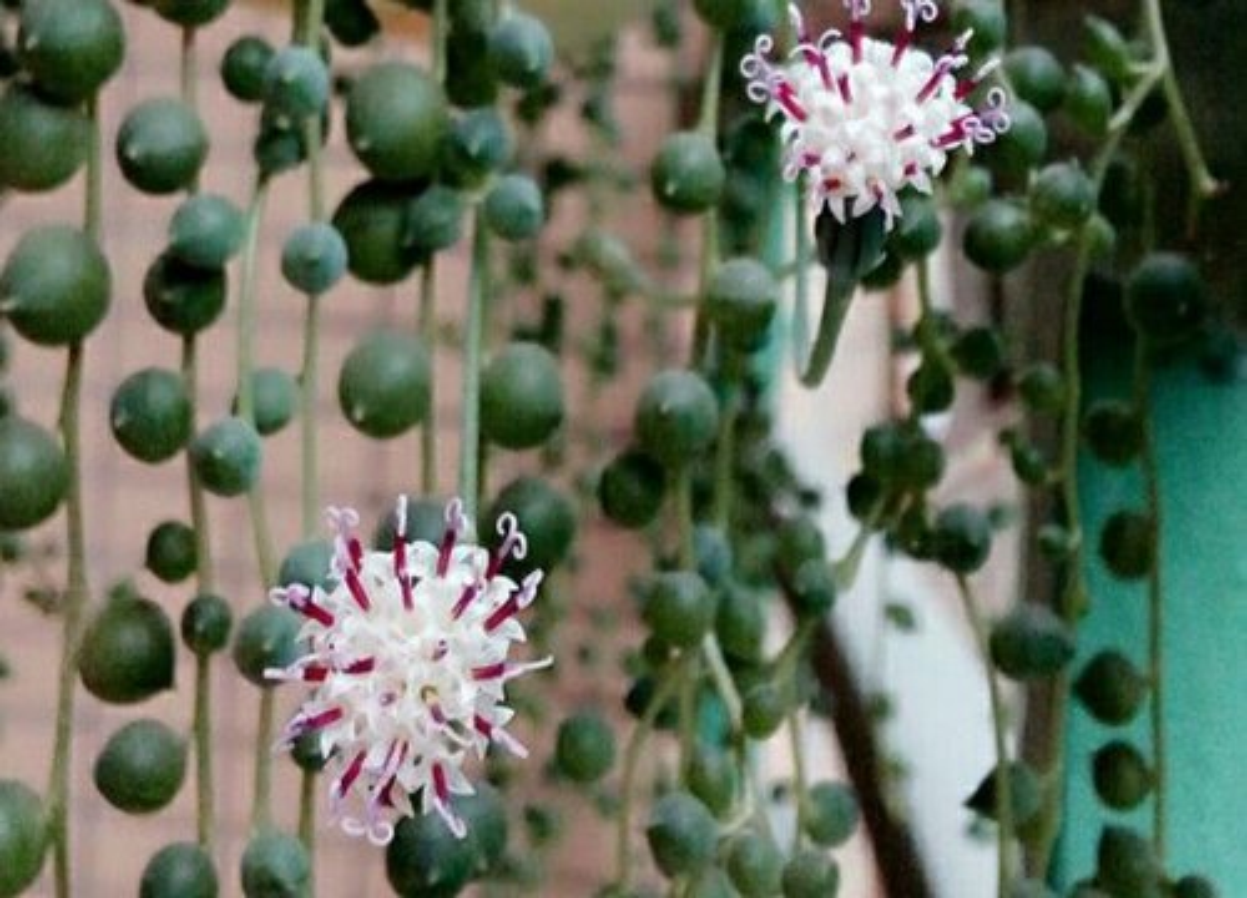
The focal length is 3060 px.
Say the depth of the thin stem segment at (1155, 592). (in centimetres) 19.8 cm.
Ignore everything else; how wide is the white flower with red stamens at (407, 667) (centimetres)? 1.4 cm.
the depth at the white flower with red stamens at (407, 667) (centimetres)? 15.5 cm.
